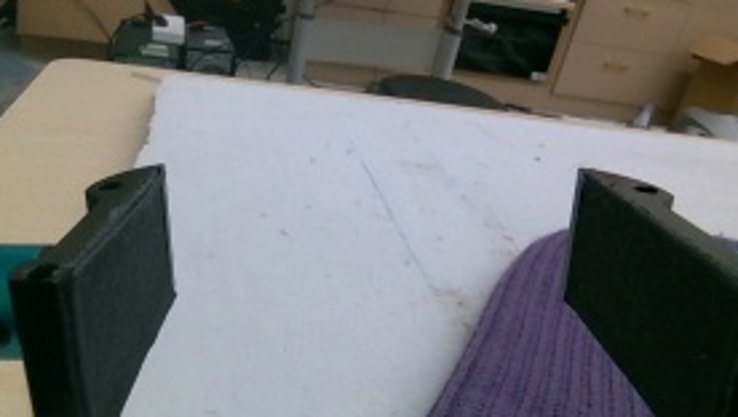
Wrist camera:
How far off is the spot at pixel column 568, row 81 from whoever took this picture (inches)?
120.3 in, roughly.
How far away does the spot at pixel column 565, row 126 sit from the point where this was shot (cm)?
It's 53.3 cm away.
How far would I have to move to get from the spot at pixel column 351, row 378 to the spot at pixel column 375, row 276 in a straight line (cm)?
Straight line: 6.3 cm.
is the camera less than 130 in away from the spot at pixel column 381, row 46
Yep
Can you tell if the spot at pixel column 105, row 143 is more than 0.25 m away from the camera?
Yep
